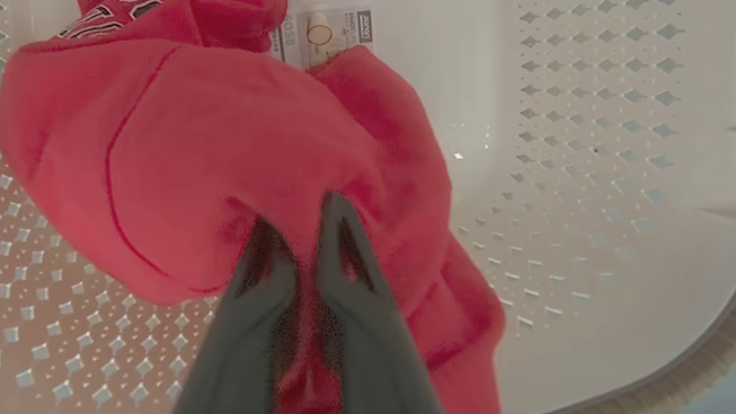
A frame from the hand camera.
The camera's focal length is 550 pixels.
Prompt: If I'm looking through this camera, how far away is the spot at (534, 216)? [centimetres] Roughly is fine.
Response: 24 cm

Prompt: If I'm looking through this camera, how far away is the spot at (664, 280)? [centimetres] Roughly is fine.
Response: 19 cm

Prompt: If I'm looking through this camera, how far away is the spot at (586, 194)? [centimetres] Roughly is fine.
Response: 22 cm

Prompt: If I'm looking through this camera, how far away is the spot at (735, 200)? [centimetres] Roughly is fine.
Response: 18 cm

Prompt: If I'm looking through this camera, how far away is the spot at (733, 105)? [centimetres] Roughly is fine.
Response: 17 cm

